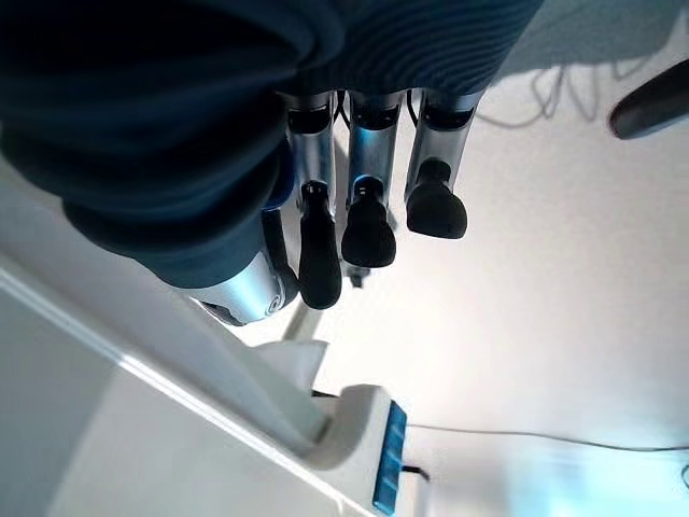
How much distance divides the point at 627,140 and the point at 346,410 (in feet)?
1.81

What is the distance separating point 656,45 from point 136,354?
64.8 cm

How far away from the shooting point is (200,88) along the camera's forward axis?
49 mm

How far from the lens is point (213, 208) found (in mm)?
60

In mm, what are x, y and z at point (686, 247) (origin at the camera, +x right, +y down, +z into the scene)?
(586, -45, 551)

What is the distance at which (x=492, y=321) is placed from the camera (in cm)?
78.8

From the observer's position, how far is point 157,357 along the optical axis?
197 mm

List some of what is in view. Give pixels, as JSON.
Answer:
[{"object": "blue handle", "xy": [282, 196]}]

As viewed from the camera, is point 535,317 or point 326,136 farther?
point 535,317

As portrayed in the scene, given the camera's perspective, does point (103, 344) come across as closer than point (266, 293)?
No

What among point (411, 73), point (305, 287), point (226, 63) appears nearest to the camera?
point (226, 63)

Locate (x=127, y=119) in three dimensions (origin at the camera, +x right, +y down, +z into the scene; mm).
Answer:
(-27, -21, 46)

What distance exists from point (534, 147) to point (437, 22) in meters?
0.58

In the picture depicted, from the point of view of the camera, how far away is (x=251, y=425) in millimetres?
237

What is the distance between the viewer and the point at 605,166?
521 mm

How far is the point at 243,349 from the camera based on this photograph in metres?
0.26

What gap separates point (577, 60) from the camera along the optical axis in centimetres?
45.1

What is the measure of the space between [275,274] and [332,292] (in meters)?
0.03
